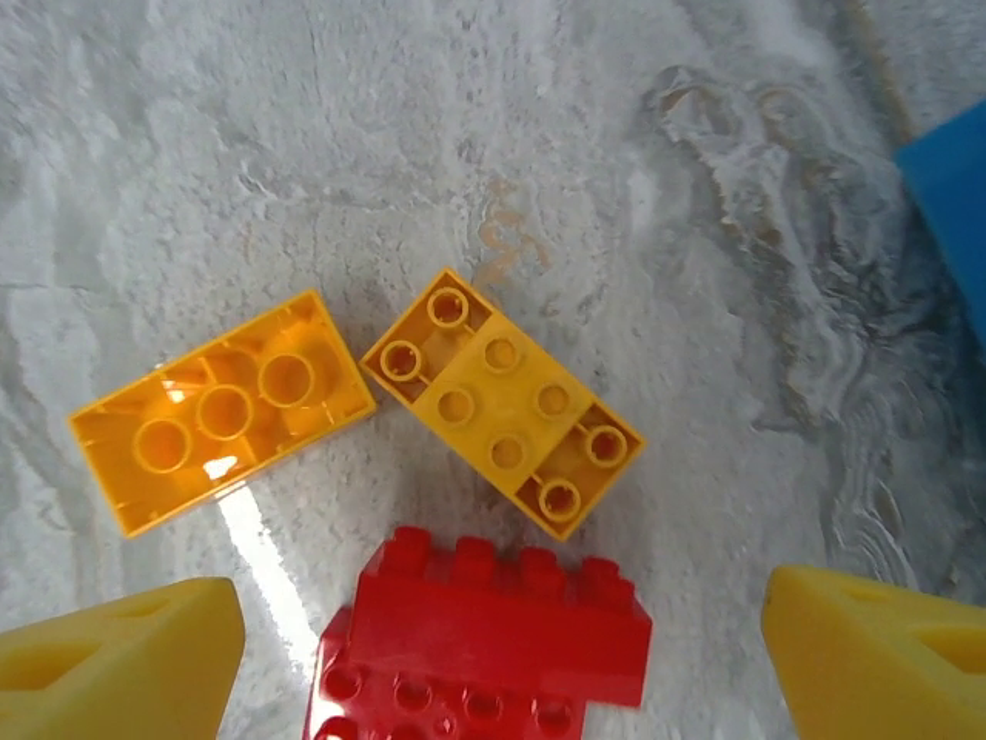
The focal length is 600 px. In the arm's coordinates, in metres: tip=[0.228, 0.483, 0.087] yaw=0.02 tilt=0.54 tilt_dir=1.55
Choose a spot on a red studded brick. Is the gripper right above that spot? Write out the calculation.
Red studded brick: at (484, 632)
Where the gripper would land: (495, 536)
Gap right in the picture ≈ -0.002 m
Gap up in the picture ≈ -0.016 m
Picture right, in the arm's axes = (cos(yaw), sin(yaw)) = (cos(0.02), sin(0.02)) = (1.000, 0.020)
Picture up, in the arm's axes = (-sin(yaw), cos(yaw)) = (-0.020, 1.000)
Move = gap right × picture right + gap up × picture up = -0.002 × (1.000, 0.020) + (-0.016) × (-0.020, 1.000) = (-0.002, -0.016) m
New position = tip + move = (0.228, 0.483) + (-0.002, -0.016) = (0.226, 0.467) m
Length of the move = √((-0.002)² + (-0.016)²) = 0.016 m
Lined up (within 0.02 m)? 0.016 < 0.02, so yes
